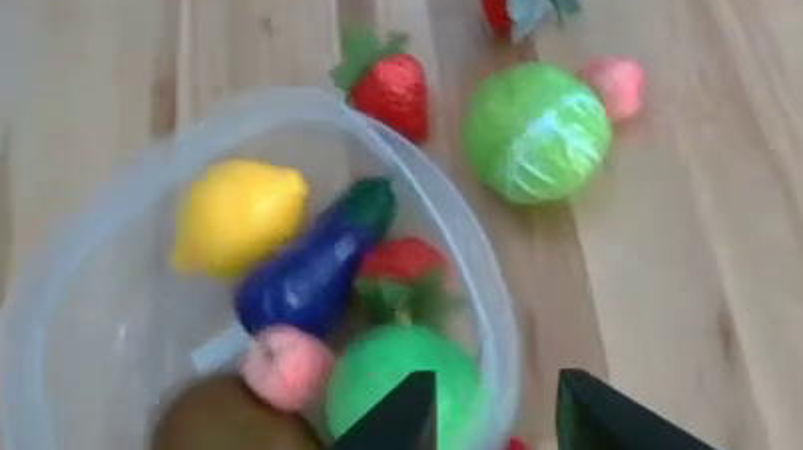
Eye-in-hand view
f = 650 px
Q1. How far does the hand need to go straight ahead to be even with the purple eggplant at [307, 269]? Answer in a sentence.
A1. For the fingertips to be even with the purple eggplant at [307, 269], the arm must advance 0.115 m.

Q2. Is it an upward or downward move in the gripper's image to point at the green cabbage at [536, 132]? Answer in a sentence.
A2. In the wrist camera image, pointing straight at the green cabbage at [536, 132] requires the gripper to move up.

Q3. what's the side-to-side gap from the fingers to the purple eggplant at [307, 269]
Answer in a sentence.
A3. Measured left/right from the fingertips, the purple eggplant at [307, 269] sits 0.057 m to the left.

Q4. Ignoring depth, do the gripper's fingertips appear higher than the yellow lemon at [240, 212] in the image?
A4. No.

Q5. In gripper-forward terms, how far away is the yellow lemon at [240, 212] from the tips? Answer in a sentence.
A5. The yellow lemon at [240, 212] lies ahead of the gripper tips, along the gripper axis, by 0.132 m.

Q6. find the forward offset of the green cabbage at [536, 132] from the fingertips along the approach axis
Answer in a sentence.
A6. Moving straight along its axis, the tool tip reaches the level of the green cabbage at [536, 132] after 0.122 m.

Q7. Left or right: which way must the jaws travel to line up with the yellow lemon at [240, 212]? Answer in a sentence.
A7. The yellow lemon at [240, 212] is positioned to the gripper's left.

